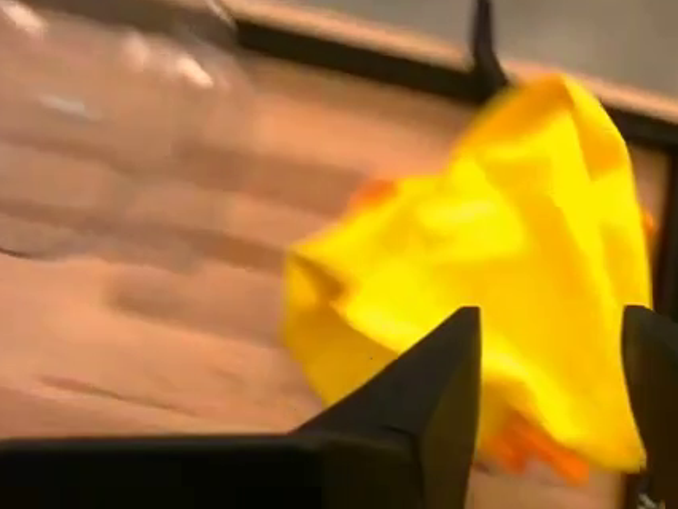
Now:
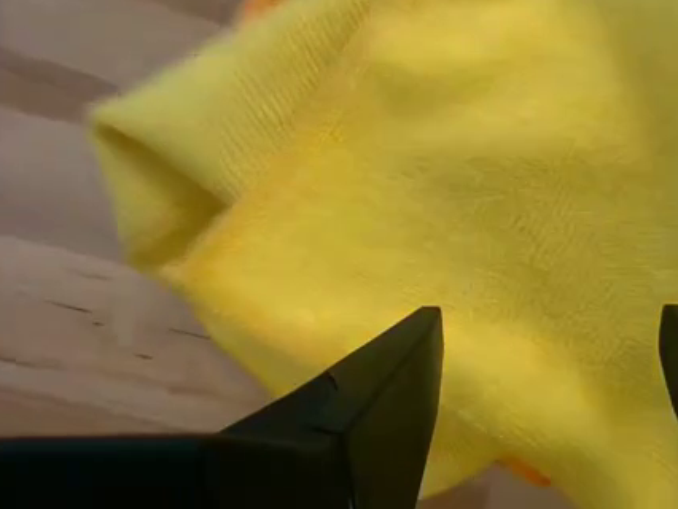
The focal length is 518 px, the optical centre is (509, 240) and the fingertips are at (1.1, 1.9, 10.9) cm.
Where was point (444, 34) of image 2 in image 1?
[450, 210]
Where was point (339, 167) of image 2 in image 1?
[401, 270]
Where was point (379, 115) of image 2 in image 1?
[419, 247]
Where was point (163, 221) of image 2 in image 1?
[313, 303]
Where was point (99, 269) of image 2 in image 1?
[246, 350]
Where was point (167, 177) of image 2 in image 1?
[319, 281]
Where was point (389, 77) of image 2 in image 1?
[423, 231]
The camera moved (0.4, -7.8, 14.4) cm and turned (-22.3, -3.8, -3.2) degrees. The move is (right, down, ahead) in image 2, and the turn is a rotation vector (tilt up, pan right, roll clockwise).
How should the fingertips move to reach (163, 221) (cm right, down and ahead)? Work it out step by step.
Same point in image 1: (313, 303)
Lens distortion: small
With the camera's turn undone = (313, 303) rotated by (22.3, 3.8, 3.2) degrees = (348, 88)
Parallax in x = 348 - 163 = 185 px
Pixels from centre = 348 - 509 = -161 px
Depth = (focal length × move right - pixels from centre × move ahead) / parallax = (518 × 0.4 - (-161) × 14.4) / 185 = (207.2 - (-2318.4)) / 185 = 2525.6 / 185 = 13.7 cm
Right of the camera = (x - centre x) × depth / focal length = (163 - 509) × 13.7 / 518 = -9.2 cm
Down from the camera = (y - centre y) × depth / focal length = (221 - 240) × 13.7 / 518 = -0.5 cm
From the fingertips = (right, down, depth) - fingertips = (-9.2, -0.5, 13.7) - (1.1, 1.9, 10.9) = (-10.3, -2.4, 2.8) cm
If I closed now, would that point be between the fingertips? no
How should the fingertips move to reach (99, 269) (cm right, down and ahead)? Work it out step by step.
Same point in image 1: (246, 350)
Lens distortion: small
With the camera's turn undone = (246, 350) rotated by (22.3, 3.8, 3.2) degrees = (288, 132)
Parallax in x = 288 - 99 = 189 px
Pixels from centre = 288 - 509 = -221 px
Depth = (focal length × move right - pixels from centre × move ahead) / parallax = (518 × 0.4 - (-221) × 14.4) / 189 = (207.2 - (-3182.4)) / 189 = 3389.6 / 189 = 17.9 cm
Right of the camera ≈ -14.4 cm
Down from the camera ≈ 1.0 cm
From the fingertips = (right, down, depth) - fingertips = (-14.4, 1.0, 17.9) - (1.1, 1.9, 10.9) = (-15.5, -0.9, 7.0) cm
If I closed now, would that point be between the fingertips? no
